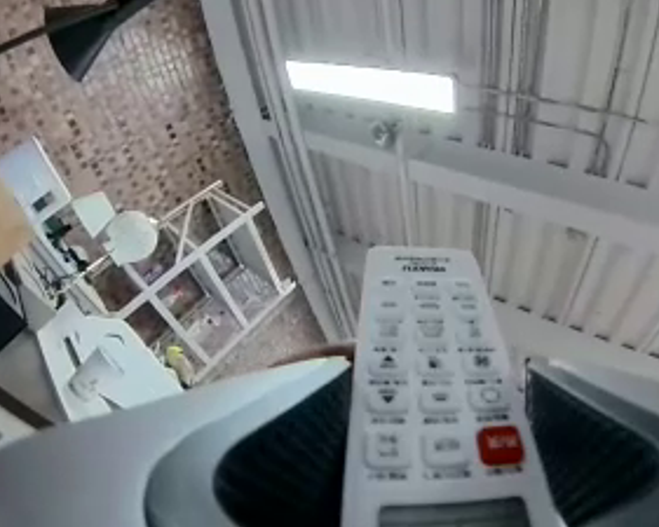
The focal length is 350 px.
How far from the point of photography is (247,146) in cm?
305.3

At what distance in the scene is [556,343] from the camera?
2.688 meters

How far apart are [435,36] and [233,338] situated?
8.966ft

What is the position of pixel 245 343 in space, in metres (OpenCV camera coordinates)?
(-0.943, 0.889, 4.111)

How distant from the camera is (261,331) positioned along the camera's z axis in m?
4.246

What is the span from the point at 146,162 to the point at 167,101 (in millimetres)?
464

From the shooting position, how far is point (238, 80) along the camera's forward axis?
8.877ft

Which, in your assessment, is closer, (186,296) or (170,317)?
(170,317)

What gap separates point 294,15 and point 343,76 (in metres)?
1.211

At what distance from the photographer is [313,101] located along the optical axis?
2.901 m

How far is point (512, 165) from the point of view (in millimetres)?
1927

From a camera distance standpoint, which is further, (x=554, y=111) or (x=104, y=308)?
(x=104, y=308)

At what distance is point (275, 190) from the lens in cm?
349.9

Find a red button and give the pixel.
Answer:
(500, 446)

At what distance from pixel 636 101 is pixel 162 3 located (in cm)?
305.2

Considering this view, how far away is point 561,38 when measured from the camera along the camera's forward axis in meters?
1.315

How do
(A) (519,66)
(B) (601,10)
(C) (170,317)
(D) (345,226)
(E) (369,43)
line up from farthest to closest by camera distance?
(D) (345,226)
(C) (170,317)
(E) (369,43)
(A) (519,66)
(B) (601,10)

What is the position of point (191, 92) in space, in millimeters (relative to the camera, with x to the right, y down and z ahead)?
(-1097, -1229, 2507)
